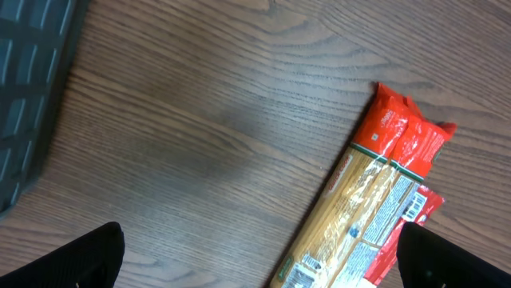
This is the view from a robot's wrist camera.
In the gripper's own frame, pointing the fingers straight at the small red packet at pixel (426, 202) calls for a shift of 8 inches right and 5 inches down.
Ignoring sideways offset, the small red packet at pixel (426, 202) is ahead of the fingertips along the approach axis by 6 inches.
